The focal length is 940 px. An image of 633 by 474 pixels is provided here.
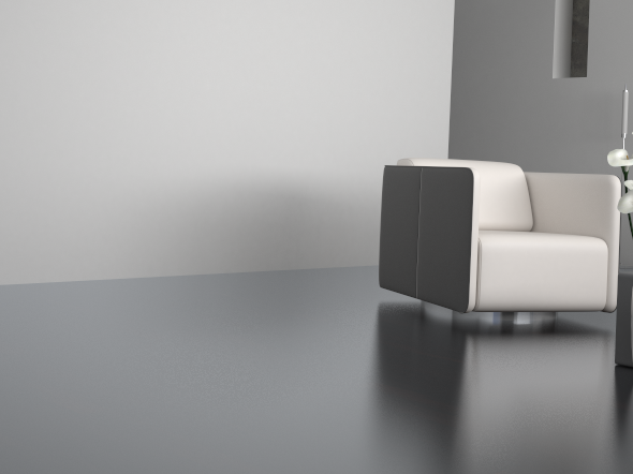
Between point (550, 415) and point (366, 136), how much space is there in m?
3.87

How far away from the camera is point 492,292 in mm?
4029

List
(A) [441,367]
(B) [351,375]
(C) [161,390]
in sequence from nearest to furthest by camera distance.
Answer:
(C) [161,390] → (B) [351,375] → (A) [441,367]

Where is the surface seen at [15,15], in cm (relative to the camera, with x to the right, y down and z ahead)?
(-144, -106, 439)

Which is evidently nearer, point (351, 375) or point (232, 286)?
point (351, 375)

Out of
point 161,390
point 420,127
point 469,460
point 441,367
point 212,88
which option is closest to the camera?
point 469,460

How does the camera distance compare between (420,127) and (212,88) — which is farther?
(420,127)

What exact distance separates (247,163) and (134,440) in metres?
3.52

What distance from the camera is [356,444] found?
2198 millimetres

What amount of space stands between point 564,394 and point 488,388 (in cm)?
22

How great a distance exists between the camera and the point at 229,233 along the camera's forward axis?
5481 millimetres

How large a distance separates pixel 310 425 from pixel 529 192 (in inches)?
109

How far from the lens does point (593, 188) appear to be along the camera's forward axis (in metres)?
4.33

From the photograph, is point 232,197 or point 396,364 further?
point 232,197

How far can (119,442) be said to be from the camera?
2104 mm

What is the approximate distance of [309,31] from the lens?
19.0 ft

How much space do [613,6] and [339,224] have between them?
3.13 meters

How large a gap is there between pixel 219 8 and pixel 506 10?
3.71 meters

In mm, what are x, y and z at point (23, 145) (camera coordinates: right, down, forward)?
(-1417, -440, 4488)

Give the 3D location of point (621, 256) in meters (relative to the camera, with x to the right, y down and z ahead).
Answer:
(2.37, 0.14, 7.52)

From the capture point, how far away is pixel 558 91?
7.85 meters

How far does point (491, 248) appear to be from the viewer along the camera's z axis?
402 centimetres

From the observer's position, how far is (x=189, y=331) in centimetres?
351
